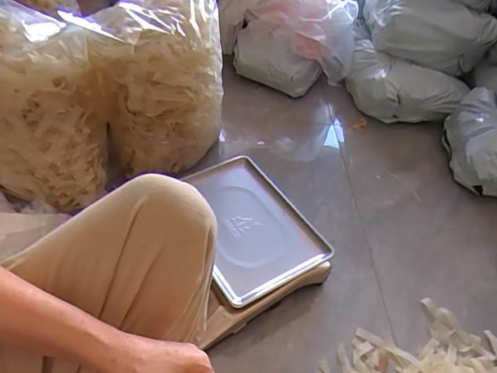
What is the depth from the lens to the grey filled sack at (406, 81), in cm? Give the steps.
Edges: (355, 45), (466, 94)
Real size across the view ~ 35.3 cm
Apparent size = sqrt((466 - 355)**2 + (94 - 45)**2) = 121 px
Focal length ~ 400 px
Distance from the camera = focal length * real size / apparent size = 400 * 35.3 / 121 = 116.7 cm
